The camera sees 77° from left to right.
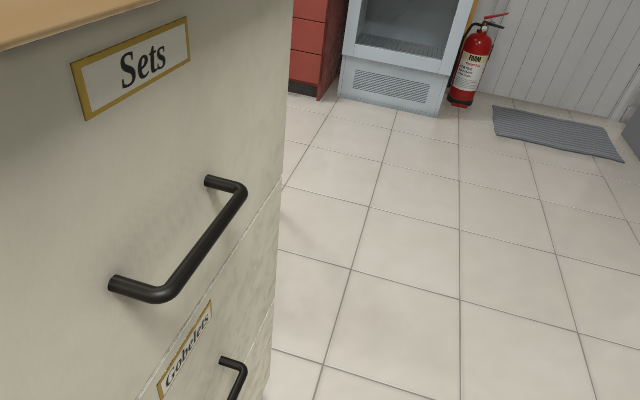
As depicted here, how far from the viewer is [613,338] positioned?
3.781 ft

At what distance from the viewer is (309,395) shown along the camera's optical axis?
92.9 cm

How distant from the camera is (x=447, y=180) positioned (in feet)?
5.626

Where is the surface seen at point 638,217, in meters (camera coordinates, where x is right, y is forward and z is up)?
(1.296, 1.652, -0.071)

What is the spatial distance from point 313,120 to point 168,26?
182.4cm

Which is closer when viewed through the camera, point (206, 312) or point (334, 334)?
point (206, 312)

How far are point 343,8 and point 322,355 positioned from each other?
1.870 metres

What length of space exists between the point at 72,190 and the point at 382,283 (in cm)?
111.1

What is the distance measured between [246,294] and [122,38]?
37.7cm

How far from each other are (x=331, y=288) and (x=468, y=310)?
1.316 ft

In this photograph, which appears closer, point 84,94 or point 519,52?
point 84,94

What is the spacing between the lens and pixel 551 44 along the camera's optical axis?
7.579 feet

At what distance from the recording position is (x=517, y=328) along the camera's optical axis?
3.751 ft

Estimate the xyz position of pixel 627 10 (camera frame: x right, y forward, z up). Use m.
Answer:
(1.614, 2.131, 0.995)

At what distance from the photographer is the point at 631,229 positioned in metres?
1.584

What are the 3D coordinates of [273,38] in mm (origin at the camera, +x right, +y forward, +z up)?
(-44, 381, 151)

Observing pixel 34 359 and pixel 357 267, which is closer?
pixel 34 359

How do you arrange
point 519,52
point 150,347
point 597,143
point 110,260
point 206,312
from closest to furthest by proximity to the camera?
1. point 110,260
2. point 150,347
3. point 206,312
4. point 597,143
5. point 519,52

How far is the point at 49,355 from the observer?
0.639 feet

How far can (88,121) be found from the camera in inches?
7.16

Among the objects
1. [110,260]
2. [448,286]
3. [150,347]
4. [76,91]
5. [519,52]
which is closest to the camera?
[76,91]

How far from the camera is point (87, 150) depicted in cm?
18.6

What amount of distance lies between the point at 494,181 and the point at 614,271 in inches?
21.68
